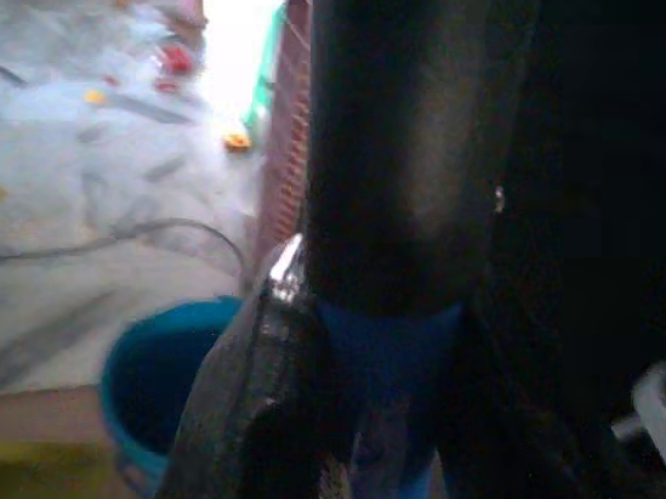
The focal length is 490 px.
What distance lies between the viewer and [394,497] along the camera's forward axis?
82 millimetres

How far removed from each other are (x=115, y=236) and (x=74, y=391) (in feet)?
1.288

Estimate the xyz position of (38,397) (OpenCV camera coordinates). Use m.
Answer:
(-0.499, 0.250, 0.845)

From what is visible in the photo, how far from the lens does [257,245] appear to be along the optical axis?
951mm

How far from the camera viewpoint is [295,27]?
2.276ft

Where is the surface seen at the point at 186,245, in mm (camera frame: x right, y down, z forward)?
(-341, -9, 1153)

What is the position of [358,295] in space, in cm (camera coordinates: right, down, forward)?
(0.3, 0.6, 6.2)

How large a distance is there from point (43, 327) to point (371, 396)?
3.377 feet

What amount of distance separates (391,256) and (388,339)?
0.039ft

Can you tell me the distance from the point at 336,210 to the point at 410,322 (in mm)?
17

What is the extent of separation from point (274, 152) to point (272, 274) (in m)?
0.768

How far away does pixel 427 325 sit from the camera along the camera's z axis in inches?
2.50

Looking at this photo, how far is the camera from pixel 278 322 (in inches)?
2.47

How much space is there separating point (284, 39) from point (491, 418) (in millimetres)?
761

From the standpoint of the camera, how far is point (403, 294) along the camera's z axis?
0.061 metres

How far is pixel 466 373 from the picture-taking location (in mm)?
69

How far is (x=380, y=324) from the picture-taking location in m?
0.063

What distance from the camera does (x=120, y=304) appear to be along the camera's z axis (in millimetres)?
994
